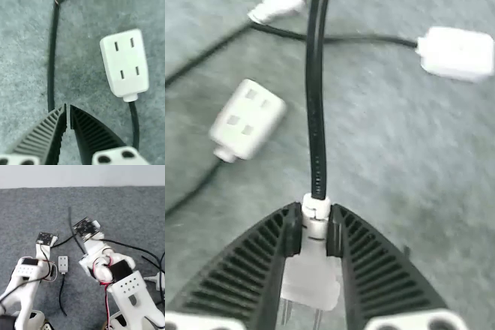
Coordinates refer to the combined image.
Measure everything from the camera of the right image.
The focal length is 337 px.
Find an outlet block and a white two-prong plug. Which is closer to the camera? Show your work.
Outlet block: at (247, 120), depth ≈ 23.0 cm
White two-prong plug: at (308, 280), depth ≈ 13.0 cm
Depths: 13.0 < 23.0
Closer: white two-prong plug
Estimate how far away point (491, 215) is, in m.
0.258
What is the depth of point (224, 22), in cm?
25.8
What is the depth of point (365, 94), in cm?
26.2
